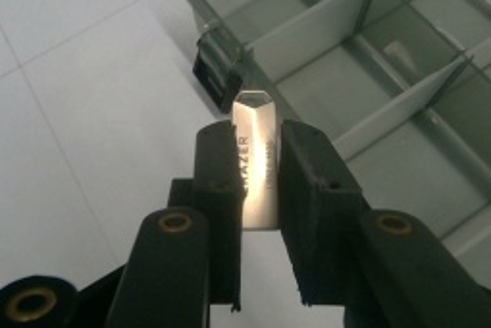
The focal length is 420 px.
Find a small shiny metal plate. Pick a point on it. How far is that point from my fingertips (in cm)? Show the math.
Where the fingertips would meet: pixel (251, 160), depth ~ 11.2 cm
Small shiny metal plate: pixel (255, 109), depth ~ 9.2 cm
Forward = object depth - fingertip depth = 9.2 - 11.2 = -2.0 cm
Right of the fingertips ~ -0.1 cm
Down from the fingertips ~ -1.3 cm
Total distance = sqrt(forward**2 + right**2 + down**2) = sqrt((-2.0)**2 + (-0.1)**2 + (-1.3)**2) = 2.4 cm
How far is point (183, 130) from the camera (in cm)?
19.4
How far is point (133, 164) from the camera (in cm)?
19.0
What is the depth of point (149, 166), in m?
0.189
